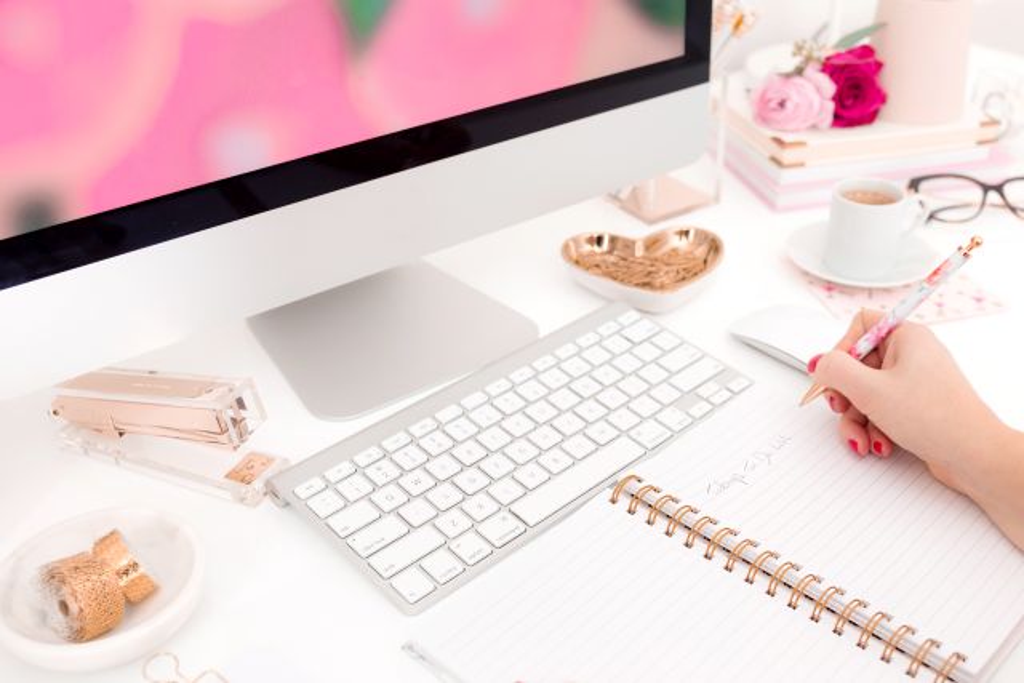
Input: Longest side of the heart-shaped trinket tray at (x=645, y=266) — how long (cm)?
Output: approx. 10.9 cm
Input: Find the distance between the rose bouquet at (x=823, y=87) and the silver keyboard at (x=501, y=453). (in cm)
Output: approx. 46.2 cm
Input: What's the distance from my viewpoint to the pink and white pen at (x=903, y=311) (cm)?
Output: approx. 87.4 cm
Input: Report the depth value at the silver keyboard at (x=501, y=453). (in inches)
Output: approx. 33.8 in
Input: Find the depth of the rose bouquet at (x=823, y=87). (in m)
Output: approx. 1.132 m
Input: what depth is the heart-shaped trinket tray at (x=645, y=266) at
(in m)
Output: approx. 1.026 m
